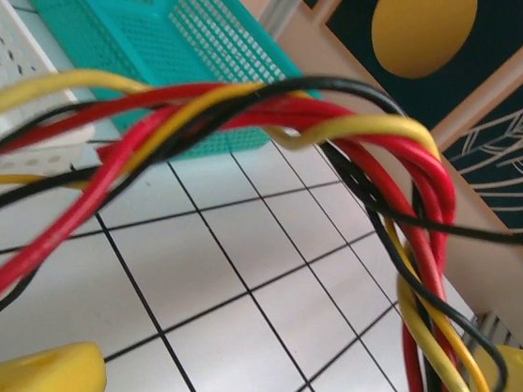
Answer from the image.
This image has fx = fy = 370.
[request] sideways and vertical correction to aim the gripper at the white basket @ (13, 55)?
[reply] Left by 21.2 cm, up by 6.4 cm
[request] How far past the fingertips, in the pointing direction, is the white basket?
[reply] 24.5 cm
